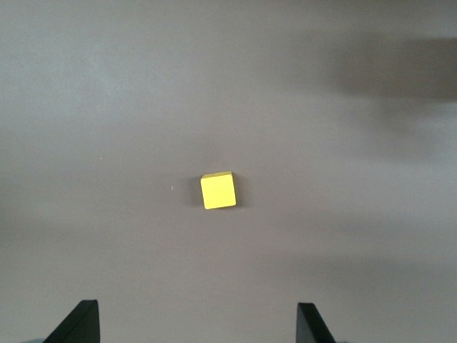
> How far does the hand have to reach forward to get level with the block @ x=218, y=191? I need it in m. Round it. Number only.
0.36
